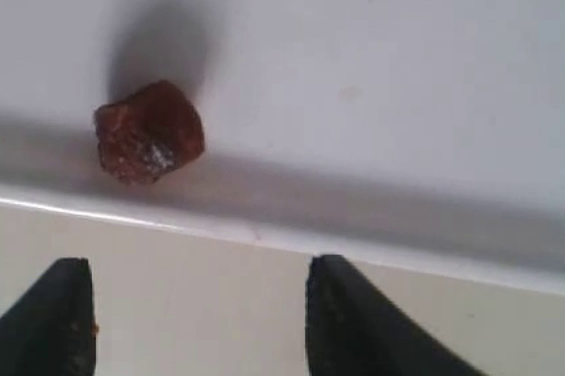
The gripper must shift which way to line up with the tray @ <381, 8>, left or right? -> right
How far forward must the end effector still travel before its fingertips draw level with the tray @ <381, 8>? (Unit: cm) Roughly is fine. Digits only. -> 6
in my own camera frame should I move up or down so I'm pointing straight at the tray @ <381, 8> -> up
